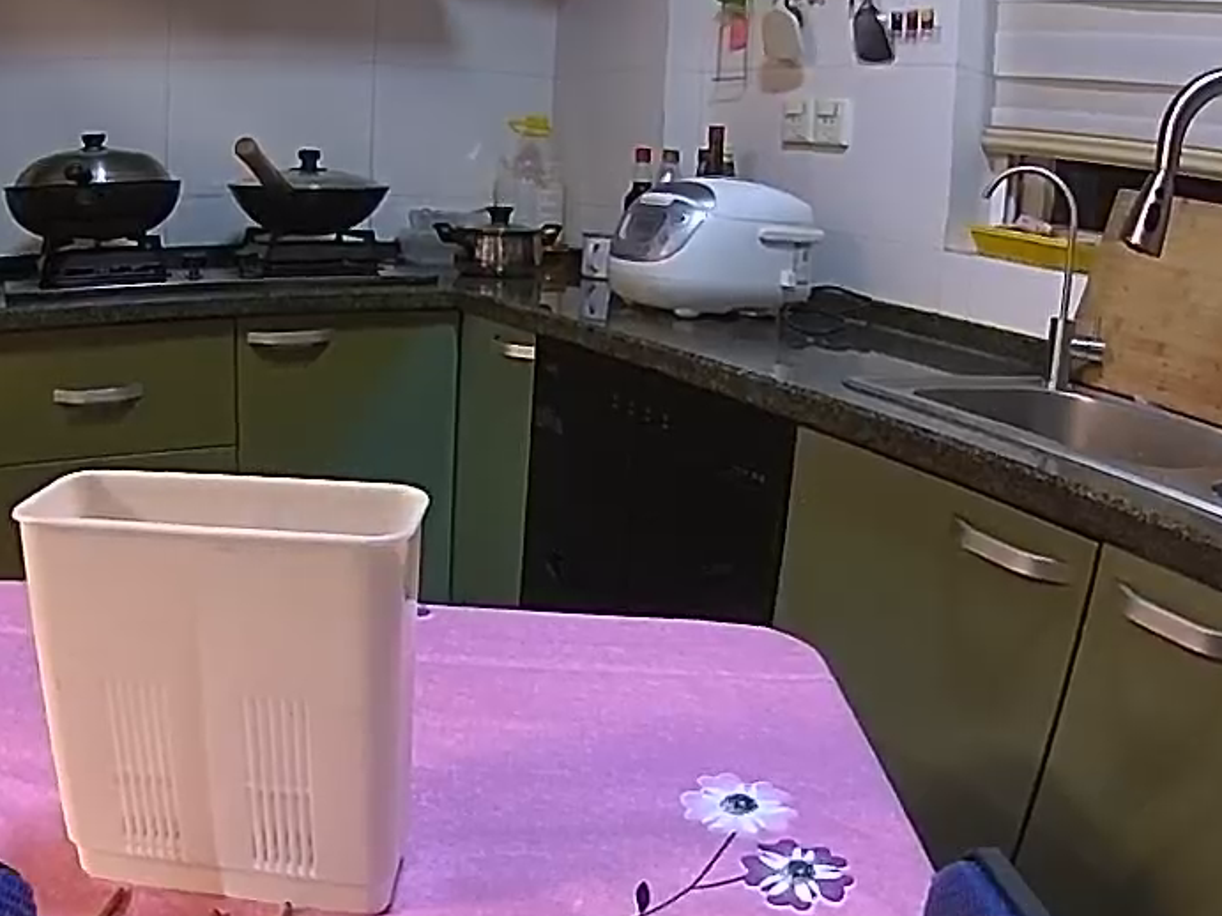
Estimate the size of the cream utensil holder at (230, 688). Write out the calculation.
Real size ≈ 16.5 cm
Edges: (200, 892), (223, 473)
Apparent size = √((223 - 200)² + (892 - 473)²) = 420 px
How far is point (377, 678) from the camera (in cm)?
36.9
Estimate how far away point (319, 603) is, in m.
0.358
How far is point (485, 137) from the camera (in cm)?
234.1
